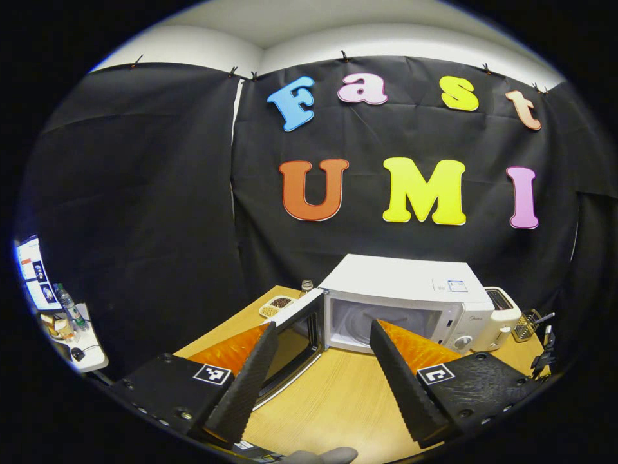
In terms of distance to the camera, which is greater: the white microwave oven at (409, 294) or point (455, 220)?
point (455, 220)

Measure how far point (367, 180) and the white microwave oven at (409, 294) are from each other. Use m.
0.531

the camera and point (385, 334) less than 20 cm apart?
yes

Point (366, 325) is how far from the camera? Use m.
0.536

